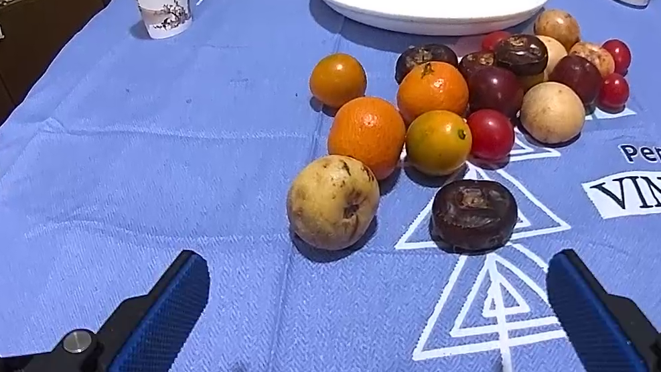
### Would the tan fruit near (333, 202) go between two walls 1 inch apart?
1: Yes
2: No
2

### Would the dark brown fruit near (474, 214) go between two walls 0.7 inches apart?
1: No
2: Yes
1

